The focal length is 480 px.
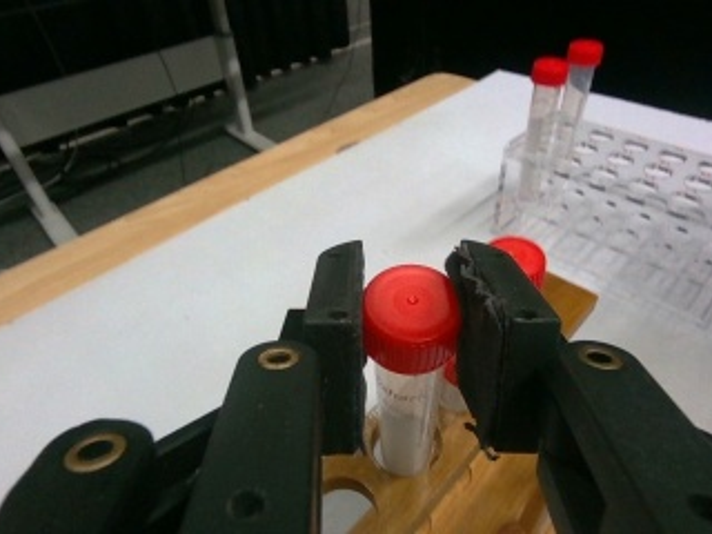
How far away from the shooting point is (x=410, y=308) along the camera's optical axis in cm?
8.6

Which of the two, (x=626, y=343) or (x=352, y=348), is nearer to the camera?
(x=352, y=348)

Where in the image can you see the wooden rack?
(455, 486)

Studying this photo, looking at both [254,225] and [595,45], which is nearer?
[595,45]

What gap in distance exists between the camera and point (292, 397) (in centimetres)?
6.2

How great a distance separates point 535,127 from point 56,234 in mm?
1500

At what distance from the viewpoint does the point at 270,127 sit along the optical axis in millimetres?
1945

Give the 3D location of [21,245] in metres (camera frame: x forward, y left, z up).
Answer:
(1.465, 1.008, 0.064)

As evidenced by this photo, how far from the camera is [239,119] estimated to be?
1.807 metres

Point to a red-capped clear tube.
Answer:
[406,403]

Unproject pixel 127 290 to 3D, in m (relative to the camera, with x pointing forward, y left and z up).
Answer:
(0.350, 0.164, -0.017)

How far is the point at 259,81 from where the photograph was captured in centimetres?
232.0

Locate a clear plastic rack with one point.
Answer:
[661,210]

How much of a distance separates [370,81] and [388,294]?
2.335 meters

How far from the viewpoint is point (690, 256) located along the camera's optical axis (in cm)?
27.5

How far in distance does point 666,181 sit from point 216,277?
305mm

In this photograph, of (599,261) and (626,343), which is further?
(599,261)

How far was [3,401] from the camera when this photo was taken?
0.284 m

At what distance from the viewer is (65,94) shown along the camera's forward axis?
1.462m

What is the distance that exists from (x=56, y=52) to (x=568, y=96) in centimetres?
179.9
